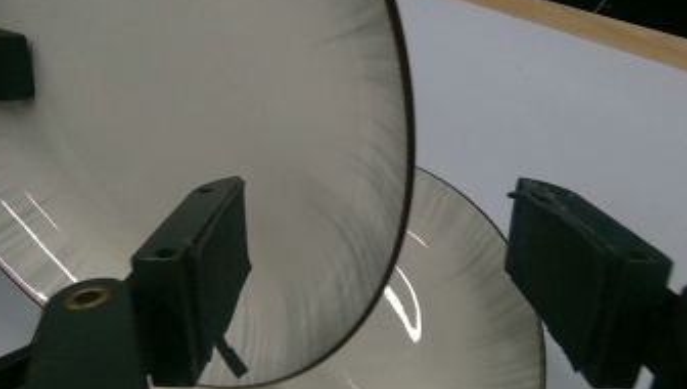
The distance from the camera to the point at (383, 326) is 18.0 centimetres.
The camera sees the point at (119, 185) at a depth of 16.4 centimetres.
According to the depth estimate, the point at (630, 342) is 7.2 centimetres from the camera.
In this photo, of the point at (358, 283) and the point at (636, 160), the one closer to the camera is the point at (358, 283).
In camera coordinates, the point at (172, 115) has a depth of 14.6 centimetres.
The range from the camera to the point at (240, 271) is 9.6 centimetres.
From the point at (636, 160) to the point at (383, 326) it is 18.6 centimetres.
